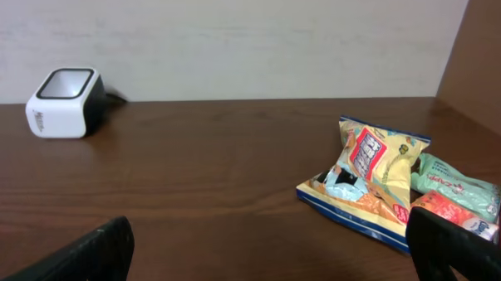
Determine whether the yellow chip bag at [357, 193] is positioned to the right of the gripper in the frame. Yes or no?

yes

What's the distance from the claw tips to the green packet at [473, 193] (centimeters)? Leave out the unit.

34.1

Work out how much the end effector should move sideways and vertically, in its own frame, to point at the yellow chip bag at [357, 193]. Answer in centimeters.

right 9.8; down 9.8

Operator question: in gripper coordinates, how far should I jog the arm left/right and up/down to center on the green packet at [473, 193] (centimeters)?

right 25.2; down 12.2

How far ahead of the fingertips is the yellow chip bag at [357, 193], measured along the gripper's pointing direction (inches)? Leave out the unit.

6.4

